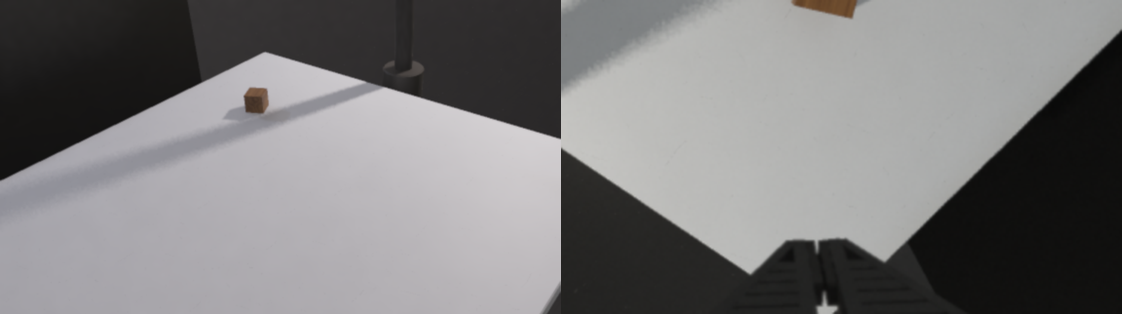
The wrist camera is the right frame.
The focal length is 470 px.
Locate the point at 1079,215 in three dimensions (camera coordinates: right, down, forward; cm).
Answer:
(32.8, 7.9, 72.1)

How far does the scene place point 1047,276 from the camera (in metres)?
0.700

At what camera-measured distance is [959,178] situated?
41.4cm

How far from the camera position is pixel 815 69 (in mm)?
359

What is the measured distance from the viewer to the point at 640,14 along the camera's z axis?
321mm

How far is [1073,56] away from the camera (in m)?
0.389

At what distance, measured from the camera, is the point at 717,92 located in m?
0.353

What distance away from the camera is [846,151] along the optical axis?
15.31 inches

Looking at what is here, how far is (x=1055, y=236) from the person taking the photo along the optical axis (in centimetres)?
72.9

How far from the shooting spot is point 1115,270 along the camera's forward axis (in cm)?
63.5
